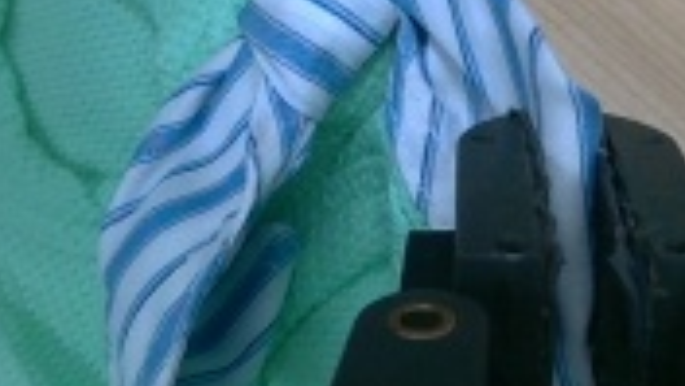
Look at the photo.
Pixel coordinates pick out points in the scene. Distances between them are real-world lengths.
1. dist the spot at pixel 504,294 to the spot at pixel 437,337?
9 millimeters
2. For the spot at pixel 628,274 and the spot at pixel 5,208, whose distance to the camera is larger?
the spot at pixel 5,208
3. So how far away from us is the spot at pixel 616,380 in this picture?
82 millimeters
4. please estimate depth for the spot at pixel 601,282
88 millimeters
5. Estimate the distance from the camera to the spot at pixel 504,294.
74 millimeters
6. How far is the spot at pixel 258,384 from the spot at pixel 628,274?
62 millimeters
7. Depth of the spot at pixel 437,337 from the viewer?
68 millimeters
